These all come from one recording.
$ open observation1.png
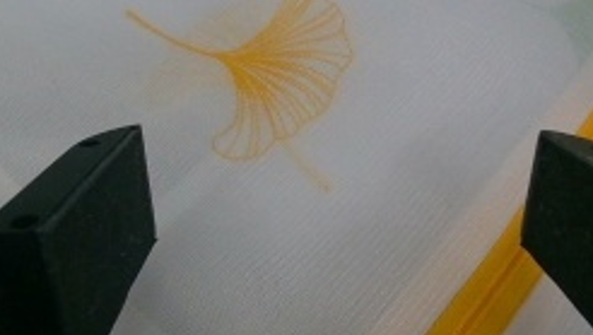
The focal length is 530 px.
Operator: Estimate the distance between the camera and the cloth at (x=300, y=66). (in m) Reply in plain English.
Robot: The cloth at (x=300, y=66) appears at a camera distance of 0.139 m.
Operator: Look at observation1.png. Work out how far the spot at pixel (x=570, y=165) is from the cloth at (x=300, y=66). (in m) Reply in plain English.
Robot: The distance from the spot at pixel (x=570, y=165) to the cloth at (x=300, y=66) is 0.073 m.
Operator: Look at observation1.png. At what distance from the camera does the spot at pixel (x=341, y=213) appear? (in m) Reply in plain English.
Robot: Judging by eye, the spot at pixel (x=341, y=213) is 0.122 m from the camera.
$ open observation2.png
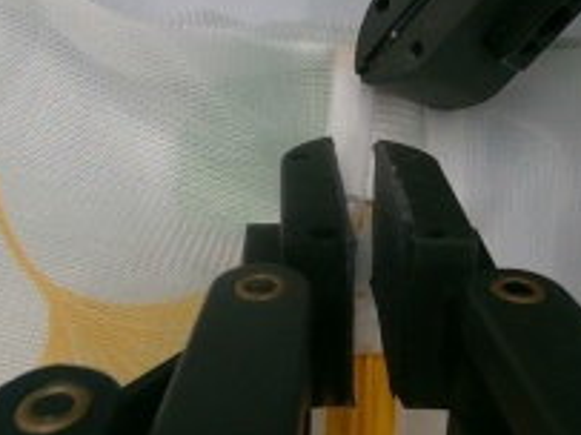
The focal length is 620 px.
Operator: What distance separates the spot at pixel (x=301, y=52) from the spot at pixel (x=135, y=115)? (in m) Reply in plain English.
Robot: distance from the spot at pixel (x=301, y=52) to the spot at pixel (x=135, y=115) is roughly 0.034 m
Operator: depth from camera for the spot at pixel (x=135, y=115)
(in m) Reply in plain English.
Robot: The distance from the camera to the spot at pixel (x=135, y=115) comes out to 0.116 m.
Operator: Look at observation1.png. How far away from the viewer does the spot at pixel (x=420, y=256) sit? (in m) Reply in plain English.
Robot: From the lens, the spot at pixel (x=420, y=256) is about 0.119 m away.
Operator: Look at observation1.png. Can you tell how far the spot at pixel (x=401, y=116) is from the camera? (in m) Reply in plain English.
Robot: The distance from the camera to the spot at pixel (x=401, y=116) is 0.135 m.
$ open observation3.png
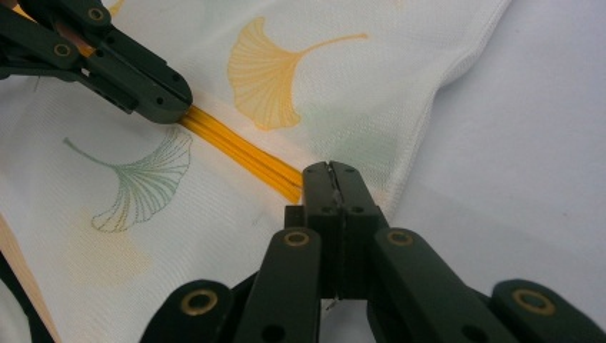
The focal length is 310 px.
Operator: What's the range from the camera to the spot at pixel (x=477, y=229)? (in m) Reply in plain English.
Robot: The spot at pixel (x=477, y=229) is at a depth of 0.095 m.
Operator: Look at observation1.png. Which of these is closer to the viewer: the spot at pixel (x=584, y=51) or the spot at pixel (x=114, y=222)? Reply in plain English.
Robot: The spot at pixel (x=584, y=51) and the spot at pixel (x=114, y=222) differ in depth, and the closer of them is the spot at pixel (x=114, y=222).
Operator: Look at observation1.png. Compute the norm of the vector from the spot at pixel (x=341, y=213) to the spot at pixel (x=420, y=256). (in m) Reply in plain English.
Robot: As the crow flies, the spot at pixel (x=341, y=213) to the spot at pixel (x=420, y=256) is 0.021 m.
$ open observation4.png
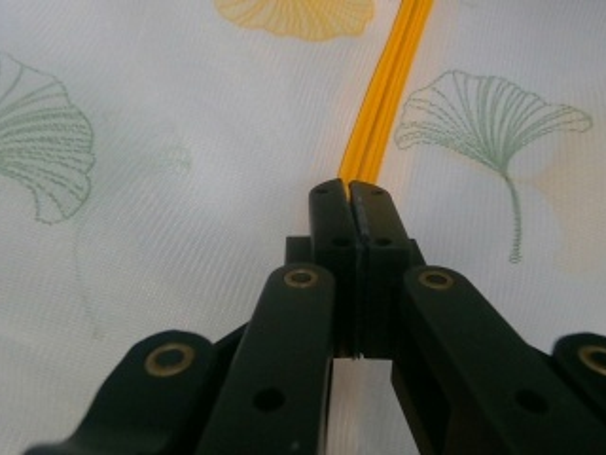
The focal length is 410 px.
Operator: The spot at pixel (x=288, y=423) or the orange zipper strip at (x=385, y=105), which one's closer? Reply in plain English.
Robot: Between the orange zipper strip at (x=385, y=105) and the spot at pixel (x=288, y=423), the one closer to the camera is the spot at pixel (x=288, y=423).
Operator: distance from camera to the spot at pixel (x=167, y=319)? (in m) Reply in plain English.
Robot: The camera depth at the spot at pixel (x=167, y=319) is 0.103 m.
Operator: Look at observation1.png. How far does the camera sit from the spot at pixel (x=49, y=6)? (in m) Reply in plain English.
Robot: The spot at pixel (x=49, y=6) sits 0.144 m from the camera.
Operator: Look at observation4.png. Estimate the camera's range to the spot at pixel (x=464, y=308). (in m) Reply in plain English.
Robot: The spot at pixel (x=464, y=308) appears at a camera distance of 0.061 m.
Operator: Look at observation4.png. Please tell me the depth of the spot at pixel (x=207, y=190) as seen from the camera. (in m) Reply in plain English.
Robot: Judging by eye, the spot at pixel (x=207, y=190) is 0.112 m from the camera.
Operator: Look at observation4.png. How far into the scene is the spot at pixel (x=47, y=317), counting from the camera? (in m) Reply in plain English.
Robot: From where the picture was taken, the spot at pixel (x=47, y=317) is about 0.101 m away.
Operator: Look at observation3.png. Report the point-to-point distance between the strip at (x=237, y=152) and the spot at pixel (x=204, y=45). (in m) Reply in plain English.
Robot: The strip at (x=237, y=152) and the spot at pixel (x=204, y=45) sit about 0.068 m from each other.
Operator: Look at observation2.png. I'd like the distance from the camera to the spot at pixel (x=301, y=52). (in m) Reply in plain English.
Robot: The spot at pixel (x=301, y=52) lies at roughly 0.119 m from the camera.
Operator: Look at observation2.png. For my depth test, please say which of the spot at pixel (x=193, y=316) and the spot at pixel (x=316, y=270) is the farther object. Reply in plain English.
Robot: Of the pair the spot at pixel (x=193, y=316) and the spot at pixel (x=316, y=270), the one farther out is the spot at pixel (x=193, y=316).
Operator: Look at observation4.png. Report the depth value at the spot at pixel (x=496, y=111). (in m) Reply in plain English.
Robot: The range from the camera to the spot at pixel (x=496, y=111) is 0.127 m.
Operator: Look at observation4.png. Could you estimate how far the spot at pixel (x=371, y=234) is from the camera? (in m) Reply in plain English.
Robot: Along the camera's viewing axis, the spot at pixel (x=371, y=234) is 0.080 m out.
